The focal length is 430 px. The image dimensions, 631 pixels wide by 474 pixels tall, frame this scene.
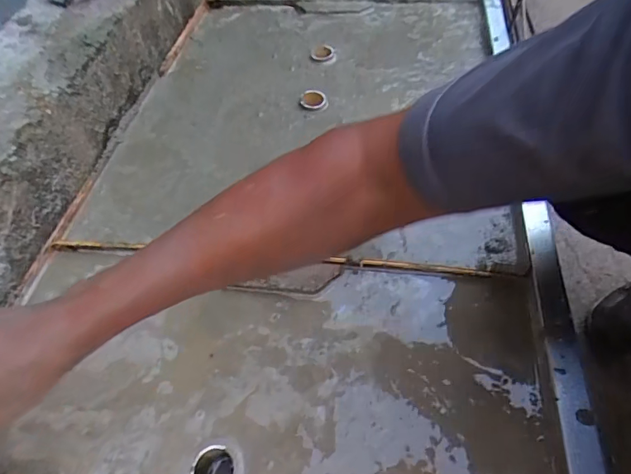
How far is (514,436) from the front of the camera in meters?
0.384

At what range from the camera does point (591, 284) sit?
2.091ft

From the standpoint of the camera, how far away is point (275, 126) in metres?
0.672

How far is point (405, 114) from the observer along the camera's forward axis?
0.283 metres

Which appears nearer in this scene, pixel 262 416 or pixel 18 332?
pixel 18 332

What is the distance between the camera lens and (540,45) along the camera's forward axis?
0.225 metres

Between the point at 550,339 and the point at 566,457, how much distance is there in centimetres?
10.3

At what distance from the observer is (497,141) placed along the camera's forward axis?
0.230 metres

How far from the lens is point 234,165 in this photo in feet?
2.056

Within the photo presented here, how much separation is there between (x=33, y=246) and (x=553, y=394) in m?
0.596

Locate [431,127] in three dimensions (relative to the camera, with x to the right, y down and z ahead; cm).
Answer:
(7.1, -6.7, 26.1)

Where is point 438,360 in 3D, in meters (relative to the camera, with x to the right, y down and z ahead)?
(0.124, 0.125, 0.430)

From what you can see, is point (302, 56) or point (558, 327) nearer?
point (558, 327)

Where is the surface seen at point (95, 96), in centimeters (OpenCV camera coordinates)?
(-31.9, -20.3, 61.5)

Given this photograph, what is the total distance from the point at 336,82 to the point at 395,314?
0.418 metres

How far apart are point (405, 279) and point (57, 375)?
13.56 inches

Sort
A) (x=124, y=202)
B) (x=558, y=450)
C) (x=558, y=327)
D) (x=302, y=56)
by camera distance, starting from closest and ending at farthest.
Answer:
1. (x=558, y=450)
2. (x=558, y=327)
3. (x=124, y=202)
4. (x=302, y=56)

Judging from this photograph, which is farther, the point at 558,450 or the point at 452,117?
the point at 558,450

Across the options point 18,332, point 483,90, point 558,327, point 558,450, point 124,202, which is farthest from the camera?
point 124,202

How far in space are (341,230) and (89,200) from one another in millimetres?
436

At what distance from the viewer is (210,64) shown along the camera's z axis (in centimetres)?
79.2

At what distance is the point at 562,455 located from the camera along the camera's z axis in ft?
1.207

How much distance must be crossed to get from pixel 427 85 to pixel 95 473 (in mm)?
696
